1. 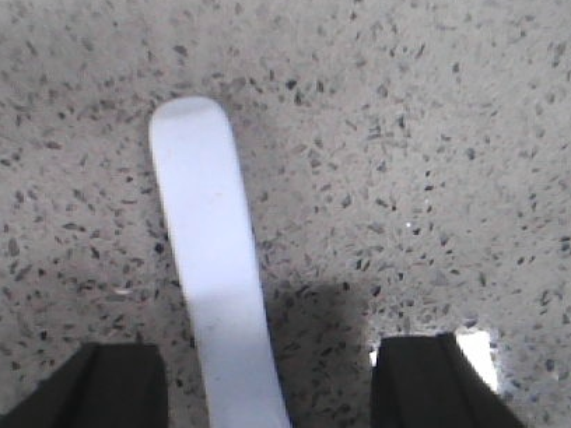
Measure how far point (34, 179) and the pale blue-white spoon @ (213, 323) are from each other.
Roughly 53 millimetres

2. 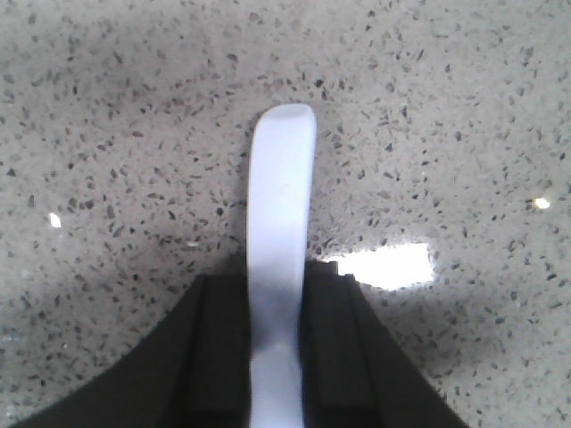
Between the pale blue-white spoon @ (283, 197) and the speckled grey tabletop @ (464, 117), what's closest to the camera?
The pale blue-white spoon

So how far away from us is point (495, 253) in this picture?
Roughly 138 millimetres

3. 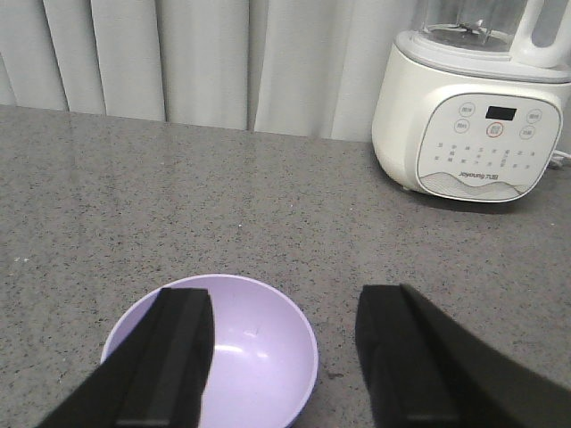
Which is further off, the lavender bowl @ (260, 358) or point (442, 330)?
The lavender bowl @ (260, 358)

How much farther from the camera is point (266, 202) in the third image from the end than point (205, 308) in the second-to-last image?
61 millimetres

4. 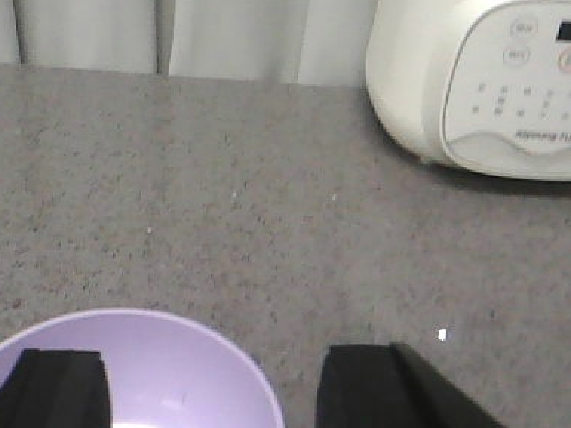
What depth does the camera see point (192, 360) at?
Roughly 332 millimetres

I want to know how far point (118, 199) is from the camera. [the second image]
Roughly 130 millimetres

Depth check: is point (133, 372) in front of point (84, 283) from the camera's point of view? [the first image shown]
Yes

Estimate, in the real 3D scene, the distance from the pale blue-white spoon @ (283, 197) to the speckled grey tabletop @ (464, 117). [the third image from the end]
Roughly 68 millimetres

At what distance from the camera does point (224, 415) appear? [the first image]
Roughly 138 millimetres

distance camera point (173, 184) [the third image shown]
Roughly 555 millimetres

